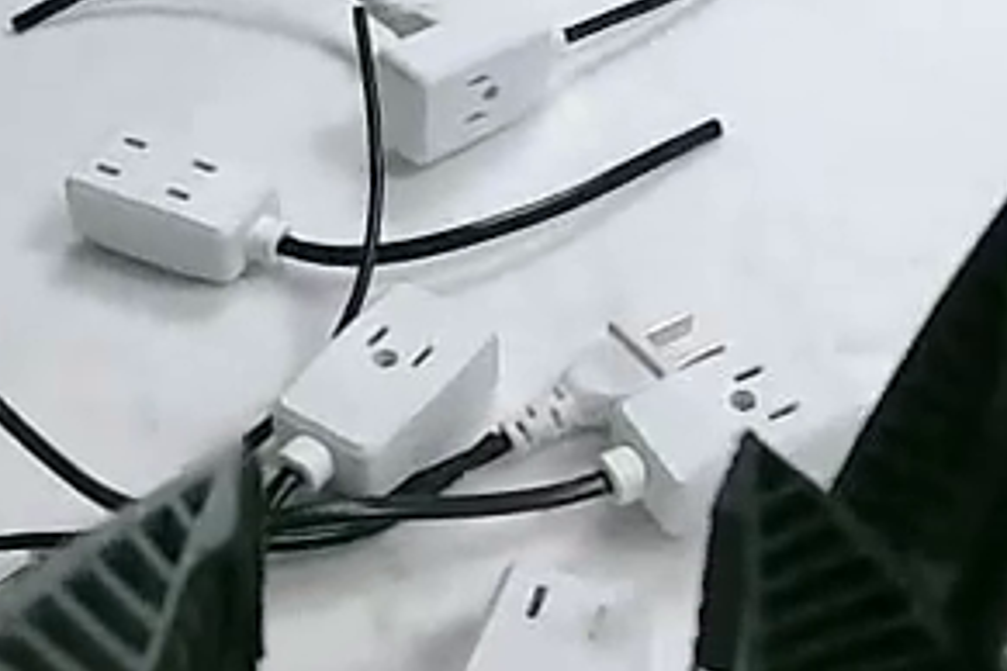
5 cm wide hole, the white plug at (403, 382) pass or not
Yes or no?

Yes.

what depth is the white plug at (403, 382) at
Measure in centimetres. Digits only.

33.2

